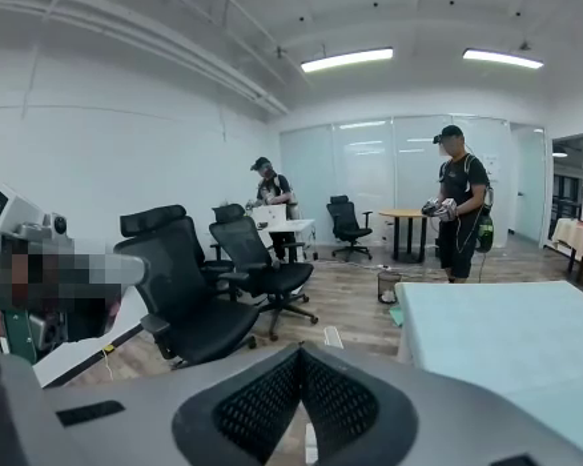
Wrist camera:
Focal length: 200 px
The depth at the spot at pixel (176, 282) is 1.2 m.
Seen from the camera, the spot at pixel (457, 111) lies at a depth of 2.5 m.
From the viewpoint of this photo, the spot at pixel (139, 157) is 1.7 m away.
The estimated depth of the spot at pixel (143, 344) from the camera is 1.4 m.
